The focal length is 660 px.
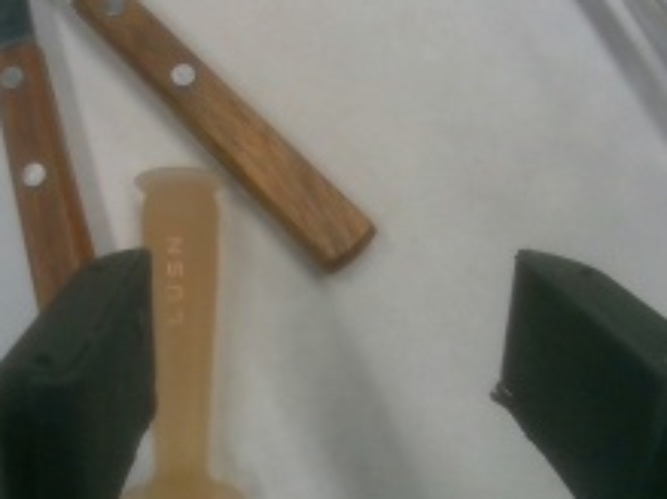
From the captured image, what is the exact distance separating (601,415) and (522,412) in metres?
0.018

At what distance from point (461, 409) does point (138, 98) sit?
0.113 metres

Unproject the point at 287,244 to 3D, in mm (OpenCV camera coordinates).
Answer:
(-12, -1, 165)

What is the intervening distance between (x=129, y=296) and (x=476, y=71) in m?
0.129

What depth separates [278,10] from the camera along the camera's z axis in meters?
0.182

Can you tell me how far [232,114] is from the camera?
161 mm

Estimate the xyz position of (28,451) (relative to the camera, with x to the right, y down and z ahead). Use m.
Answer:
(-0.032, 0.021, 0.067)

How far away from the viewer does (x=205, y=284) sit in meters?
0.147

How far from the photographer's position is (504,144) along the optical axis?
0.584 feet

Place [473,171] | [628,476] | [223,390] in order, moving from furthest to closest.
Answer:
[473,171] > [223,390] > [628,476]

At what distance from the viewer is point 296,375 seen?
0.516 ft

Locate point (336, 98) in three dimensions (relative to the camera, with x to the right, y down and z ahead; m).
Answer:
(0.000, -0.040, 0.177)

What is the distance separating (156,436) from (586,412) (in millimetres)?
92

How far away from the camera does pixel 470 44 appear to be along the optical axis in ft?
0.607

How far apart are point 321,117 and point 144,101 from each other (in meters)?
0.047

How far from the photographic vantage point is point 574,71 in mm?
186

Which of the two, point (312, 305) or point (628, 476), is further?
point (312, 305)

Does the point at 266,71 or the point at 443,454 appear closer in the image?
the point at 443,454

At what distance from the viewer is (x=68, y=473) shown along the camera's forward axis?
0.068 meters

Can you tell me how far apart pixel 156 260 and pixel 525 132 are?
0.333ft

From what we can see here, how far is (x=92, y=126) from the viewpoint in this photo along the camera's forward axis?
16.8cm

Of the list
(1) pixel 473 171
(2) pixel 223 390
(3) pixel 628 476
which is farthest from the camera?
(1) pixel 473 171

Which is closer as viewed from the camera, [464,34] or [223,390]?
[223,390]
